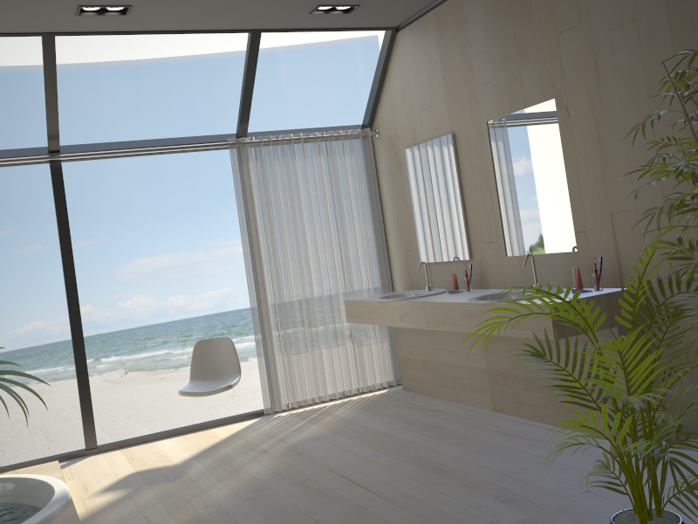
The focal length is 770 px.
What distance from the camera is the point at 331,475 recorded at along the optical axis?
413 cm

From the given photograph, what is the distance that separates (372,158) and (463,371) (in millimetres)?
1897

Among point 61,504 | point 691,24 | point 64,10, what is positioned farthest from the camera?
point 64,10

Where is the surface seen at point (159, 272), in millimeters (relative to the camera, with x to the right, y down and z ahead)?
(-3850, 220, 15577)

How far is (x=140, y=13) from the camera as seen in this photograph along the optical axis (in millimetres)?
4579

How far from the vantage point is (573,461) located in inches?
152

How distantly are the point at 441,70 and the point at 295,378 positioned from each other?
8.25 ft

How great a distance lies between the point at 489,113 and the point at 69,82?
1237cm

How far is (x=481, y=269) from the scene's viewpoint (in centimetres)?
520

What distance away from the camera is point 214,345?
17.9ft

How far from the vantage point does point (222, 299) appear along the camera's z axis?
626 inches

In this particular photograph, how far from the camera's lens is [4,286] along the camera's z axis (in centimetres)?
1449

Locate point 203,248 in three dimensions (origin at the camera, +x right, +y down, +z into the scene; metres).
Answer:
(-2.99, -0.28, 15.81)

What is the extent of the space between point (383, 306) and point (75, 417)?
1140cm

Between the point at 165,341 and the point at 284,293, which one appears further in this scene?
the point at 165,341

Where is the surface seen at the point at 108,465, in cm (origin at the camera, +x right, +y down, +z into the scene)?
(-155, 130, 500)

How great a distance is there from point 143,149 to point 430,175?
6.77ft

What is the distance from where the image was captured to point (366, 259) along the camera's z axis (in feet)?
20.3

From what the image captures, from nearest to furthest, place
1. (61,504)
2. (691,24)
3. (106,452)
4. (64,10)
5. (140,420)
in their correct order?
(691,24), (61,504), (64,10), (106,452), (140,420)

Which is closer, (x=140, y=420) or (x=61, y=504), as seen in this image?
(x=61, y=504)

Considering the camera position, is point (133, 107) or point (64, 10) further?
point (133, 107)

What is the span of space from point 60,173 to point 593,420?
4.17 m

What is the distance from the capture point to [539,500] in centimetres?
338
